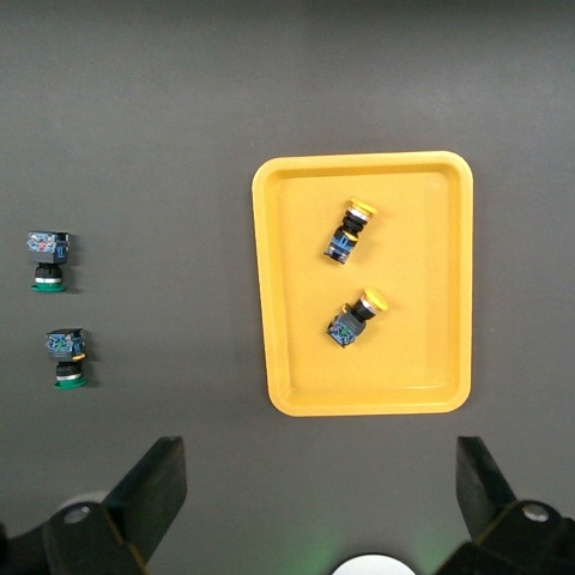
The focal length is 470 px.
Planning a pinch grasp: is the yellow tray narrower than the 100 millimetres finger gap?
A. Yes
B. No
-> B. No
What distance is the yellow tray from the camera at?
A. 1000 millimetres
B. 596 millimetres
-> B. 596 millimetres
